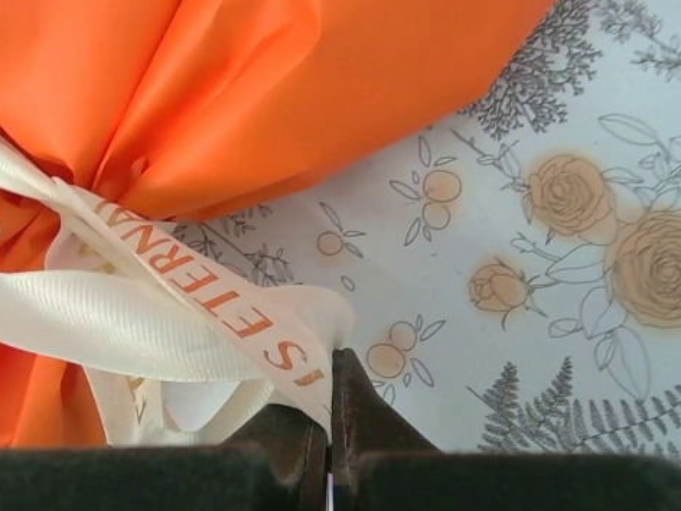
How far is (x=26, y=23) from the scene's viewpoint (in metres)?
0.137

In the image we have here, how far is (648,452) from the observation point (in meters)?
0.183

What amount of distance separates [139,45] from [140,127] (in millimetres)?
19

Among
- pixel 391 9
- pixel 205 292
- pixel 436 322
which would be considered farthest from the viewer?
pixel 436 322

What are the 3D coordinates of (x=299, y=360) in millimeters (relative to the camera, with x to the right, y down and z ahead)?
(-8, 20, 110)

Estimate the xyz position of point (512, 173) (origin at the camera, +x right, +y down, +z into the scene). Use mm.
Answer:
(58, -27, 192)

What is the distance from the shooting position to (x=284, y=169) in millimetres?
148

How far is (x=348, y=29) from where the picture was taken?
0.436 feet

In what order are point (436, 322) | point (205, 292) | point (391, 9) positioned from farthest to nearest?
point (436, 322), point (391, 9), point (205, 292)

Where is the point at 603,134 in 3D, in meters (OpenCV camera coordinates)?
(0.089, -0.041, 0.193)

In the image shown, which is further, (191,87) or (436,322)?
(436,322)

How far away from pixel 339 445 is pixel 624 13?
0.187m

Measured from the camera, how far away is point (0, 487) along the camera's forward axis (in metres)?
0.032

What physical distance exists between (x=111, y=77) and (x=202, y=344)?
0.226 feet

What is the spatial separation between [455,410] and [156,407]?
0.096m

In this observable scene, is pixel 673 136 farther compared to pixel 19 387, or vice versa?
pixel 673 136

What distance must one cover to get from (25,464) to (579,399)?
184mm

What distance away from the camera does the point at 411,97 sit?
0.152m

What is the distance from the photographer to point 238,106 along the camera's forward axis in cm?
13.6

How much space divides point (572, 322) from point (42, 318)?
15.7 cm

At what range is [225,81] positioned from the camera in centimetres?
13.8

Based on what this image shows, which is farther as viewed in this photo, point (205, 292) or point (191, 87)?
point (191, 87)

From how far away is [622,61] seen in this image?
7.70 inches
